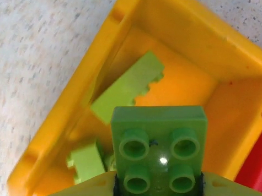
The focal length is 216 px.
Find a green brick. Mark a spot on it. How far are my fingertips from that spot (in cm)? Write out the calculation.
Where the fingertips would meet: at (159, 184), depth ≈ 9.3 cm
Green brick: at (159, 139), depth ≈ 7.2 cm
Ahead = object depth - fingertip depth = 7.2 - 9.3 = -2.1 cm
Right of the fingertips ≈ 0.0 cm
Down from the fingertips ≈ -2.3 cm
Distance = √(ahead² + right² + down²) = √((-2.1)² + 0.0² + (-2.3)²) = 3.1 cm
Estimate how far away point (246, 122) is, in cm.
14.4
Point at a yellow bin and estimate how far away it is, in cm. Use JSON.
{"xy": [200, 34], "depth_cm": 14.1}
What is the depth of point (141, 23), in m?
0.178
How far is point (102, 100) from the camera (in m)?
0.159
